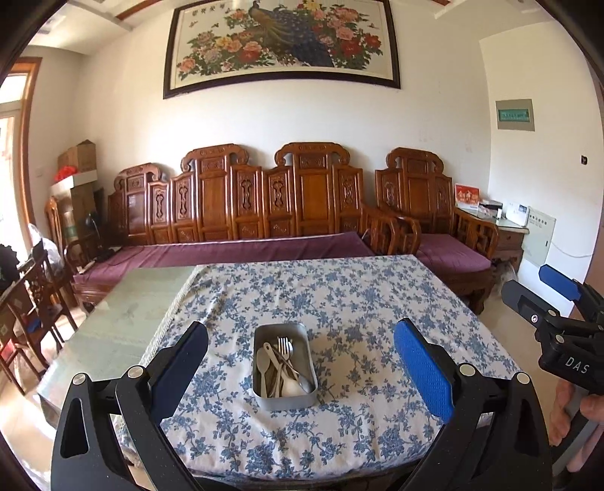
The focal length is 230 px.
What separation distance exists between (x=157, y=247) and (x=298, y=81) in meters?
1.58

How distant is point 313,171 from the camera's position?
1.52 metres

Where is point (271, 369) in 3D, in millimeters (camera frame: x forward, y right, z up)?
(472, -67, -252)

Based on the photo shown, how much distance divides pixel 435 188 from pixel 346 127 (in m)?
0.84

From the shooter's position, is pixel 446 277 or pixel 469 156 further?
pixel 469 156

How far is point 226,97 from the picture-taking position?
52.08 inches

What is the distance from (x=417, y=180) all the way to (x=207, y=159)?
156.6cm

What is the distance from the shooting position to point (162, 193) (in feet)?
4.93

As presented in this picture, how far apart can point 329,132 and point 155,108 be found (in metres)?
1.39

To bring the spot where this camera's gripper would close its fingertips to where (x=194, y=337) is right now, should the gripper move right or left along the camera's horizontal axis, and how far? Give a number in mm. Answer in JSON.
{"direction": "left", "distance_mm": 51}

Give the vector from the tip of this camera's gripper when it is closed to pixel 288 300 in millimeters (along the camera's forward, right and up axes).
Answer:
(593, -41, -104)

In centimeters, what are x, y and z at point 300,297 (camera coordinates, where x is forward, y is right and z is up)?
(74.1, -0.4, -13.1)

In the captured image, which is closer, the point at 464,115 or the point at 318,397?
the point at 318,397

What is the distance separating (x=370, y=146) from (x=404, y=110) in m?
0.44

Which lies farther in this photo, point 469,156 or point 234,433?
point 469,156

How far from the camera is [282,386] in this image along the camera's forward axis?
415 millimetres

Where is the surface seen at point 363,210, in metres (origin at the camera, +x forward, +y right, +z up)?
(1.532, 0.426, 0.320)

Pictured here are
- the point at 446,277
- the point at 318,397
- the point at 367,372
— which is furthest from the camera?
the point at 446,277

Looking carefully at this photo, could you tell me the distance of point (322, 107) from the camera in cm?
139.7

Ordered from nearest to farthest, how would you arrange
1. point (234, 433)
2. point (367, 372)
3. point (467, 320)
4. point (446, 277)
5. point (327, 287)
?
1. point (234, 433)
2. point (367, 372)
3. point (467, 320)
4. point (327, 287)
5. point (446, 277)

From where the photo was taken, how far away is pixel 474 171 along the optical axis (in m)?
1.57

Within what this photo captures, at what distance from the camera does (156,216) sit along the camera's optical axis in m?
1.53

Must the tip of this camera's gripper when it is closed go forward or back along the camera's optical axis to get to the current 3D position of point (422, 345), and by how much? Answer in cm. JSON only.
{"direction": "back", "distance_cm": 4.5}

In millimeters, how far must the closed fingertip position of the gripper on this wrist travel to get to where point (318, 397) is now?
375

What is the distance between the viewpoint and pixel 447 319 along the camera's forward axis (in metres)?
0.59

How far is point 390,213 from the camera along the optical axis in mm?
1339

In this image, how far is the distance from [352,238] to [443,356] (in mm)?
1460
